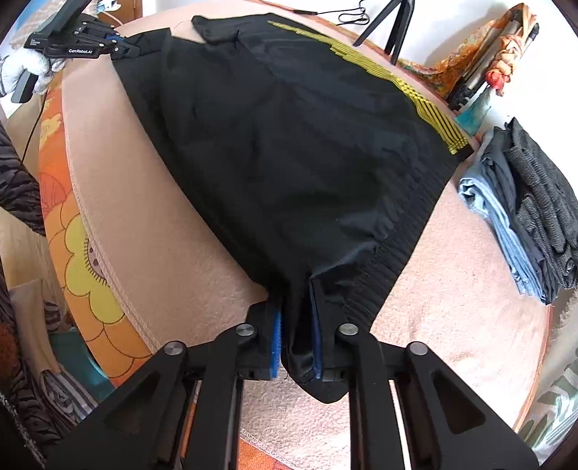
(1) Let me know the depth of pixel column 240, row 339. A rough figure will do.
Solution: The camera is 72 millimeters from pixel column 240, row 339.
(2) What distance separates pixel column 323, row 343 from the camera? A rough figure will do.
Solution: Roughly 73 millimeters.
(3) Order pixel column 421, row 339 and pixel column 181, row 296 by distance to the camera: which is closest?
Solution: It looks like pixel column 181, row 296 is nearer.
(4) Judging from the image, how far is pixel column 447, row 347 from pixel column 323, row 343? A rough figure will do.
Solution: Roughly 140 millimeters in a straight line.
